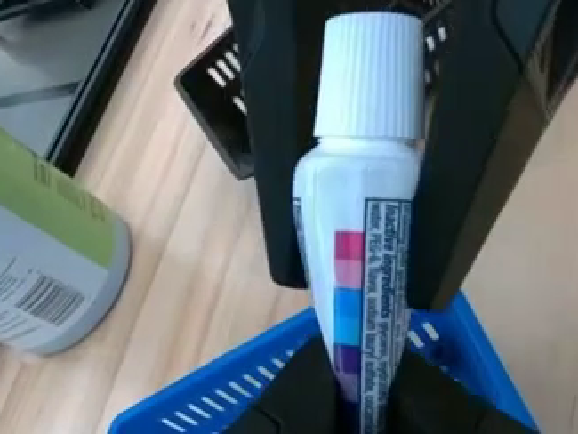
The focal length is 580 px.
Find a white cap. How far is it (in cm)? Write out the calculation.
Position in the image: (370, 98)
Opposite edges: (369, 13), (369, 136)
Size in the image = 136 - 13 = 123 px
Physical size ≈ 1.8 cm
Distance = focal length · physical size / size in the image = 580 · 1.8 / 123 = 8.5 cm
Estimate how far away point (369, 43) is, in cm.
8.4
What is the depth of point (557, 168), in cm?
25.6
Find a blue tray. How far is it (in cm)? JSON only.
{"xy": [164, 429], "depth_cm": 24.3}
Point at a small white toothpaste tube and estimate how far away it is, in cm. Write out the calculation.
Position in the image: (358, 173)
Opposite edges: (306, 272), (404, 279)
Size in the image = √((404 - 306)² + (279 - 272)²) = 98 px
Physical size ≈ 1.5 cm
Distance = focal length · physical size / size in the image = 580 · 1.5 / 98 = 8.9 cm
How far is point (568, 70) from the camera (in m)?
0.094
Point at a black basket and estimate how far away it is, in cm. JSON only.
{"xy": [208, 82], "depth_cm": 34.5}
